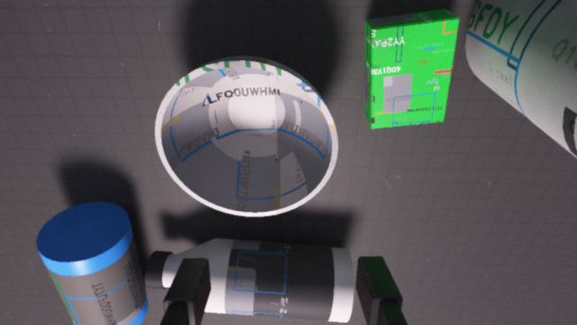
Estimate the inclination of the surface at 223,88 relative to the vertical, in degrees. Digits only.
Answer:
44
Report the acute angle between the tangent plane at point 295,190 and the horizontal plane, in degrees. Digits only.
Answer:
77
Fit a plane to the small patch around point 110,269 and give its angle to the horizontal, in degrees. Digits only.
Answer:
52
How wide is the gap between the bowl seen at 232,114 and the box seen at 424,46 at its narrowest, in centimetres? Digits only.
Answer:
2.8
